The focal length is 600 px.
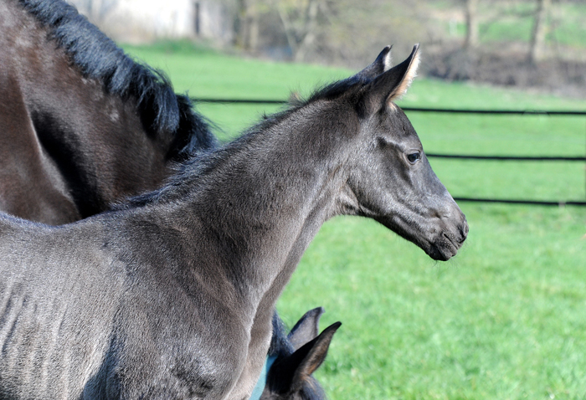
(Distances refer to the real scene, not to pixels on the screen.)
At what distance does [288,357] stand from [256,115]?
1.09m

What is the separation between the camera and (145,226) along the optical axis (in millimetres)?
2322

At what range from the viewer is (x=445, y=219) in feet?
8.63

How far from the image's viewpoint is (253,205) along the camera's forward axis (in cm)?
239

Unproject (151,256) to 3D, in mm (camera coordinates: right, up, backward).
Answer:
(-521, -209, -2234)

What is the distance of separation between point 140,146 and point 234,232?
2.70ft

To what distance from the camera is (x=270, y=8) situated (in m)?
34.0

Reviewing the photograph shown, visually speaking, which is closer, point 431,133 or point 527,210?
point 527,210

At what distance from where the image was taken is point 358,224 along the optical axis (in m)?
8.59

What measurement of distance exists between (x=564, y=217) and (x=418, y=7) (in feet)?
80.1

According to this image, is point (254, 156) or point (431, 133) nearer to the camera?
point (254, 156)

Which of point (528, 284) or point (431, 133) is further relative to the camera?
point (431, 133)

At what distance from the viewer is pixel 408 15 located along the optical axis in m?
30.9

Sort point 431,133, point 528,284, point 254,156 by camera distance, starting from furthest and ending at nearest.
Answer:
point 431,133 → point 528,284 → point 254,156

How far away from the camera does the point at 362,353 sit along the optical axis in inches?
161

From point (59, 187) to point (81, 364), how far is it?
41.7 inches

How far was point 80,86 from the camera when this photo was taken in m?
2.87

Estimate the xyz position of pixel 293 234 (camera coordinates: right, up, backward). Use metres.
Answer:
(0.00, -0.14, -2.45)

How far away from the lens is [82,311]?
2.09 meters

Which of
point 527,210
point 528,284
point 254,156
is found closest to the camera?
point 254,156

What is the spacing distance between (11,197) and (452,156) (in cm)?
520

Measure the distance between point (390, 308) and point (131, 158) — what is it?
111 inches

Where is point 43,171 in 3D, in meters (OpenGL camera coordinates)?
(-1.15, 0.13, -2.80)
